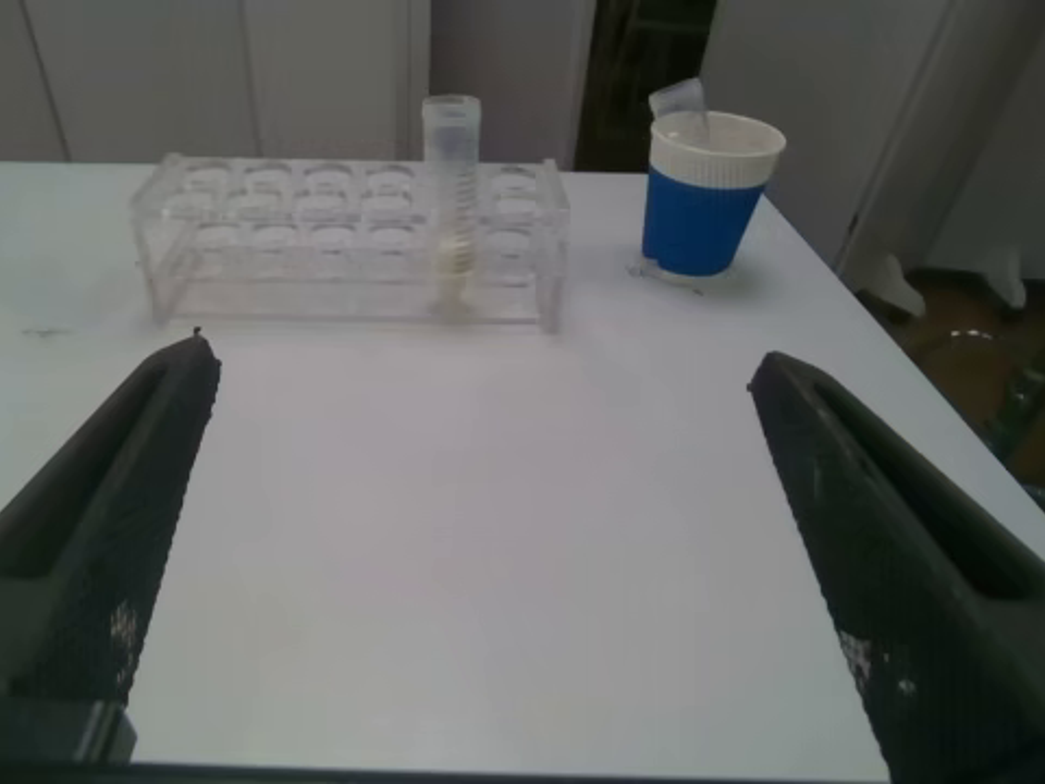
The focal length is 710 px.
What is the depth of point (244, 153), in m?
1.38
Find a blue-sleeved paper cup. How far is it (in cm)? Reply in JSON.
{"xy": [715, 162], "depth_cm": 40.1}
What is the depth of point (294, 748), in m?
0.23
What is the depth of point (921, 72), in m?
1.31
